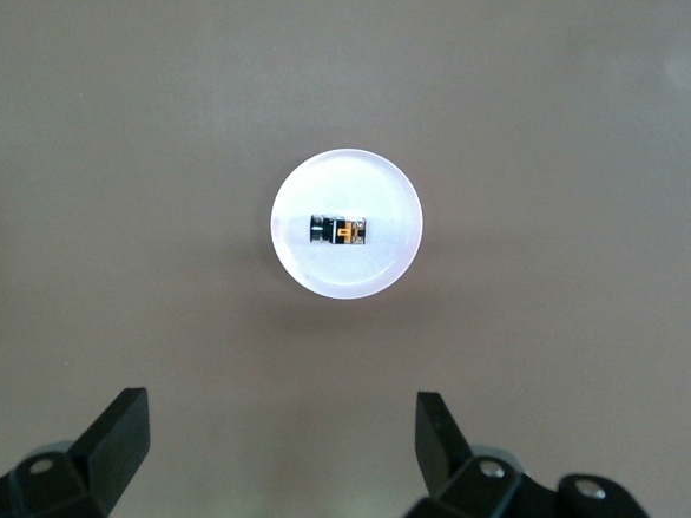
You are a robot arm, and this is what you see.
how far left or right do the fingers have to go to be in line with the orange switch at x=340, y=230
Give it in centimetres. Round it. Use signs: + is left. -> -4
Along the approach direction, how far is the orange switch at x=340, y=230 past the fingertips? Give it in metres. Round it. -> 0.40
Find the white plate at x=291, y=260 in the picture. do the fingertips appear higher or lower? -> Lower
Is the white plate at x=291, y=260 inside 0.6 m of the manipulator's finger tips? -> Yes
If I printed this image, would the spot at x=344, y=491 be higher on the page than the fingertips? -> No
